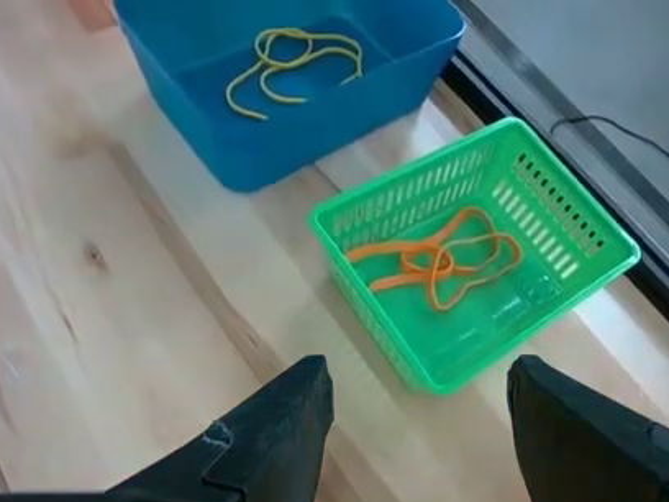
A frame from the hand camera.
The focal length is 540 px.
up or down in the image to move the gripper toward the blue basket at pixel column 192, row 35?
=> up
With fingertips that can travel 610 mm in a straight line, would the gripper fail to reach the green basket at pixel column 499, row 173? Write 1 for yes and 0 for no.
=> 0
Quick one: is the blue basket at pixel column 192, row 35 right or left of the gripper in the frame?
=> left
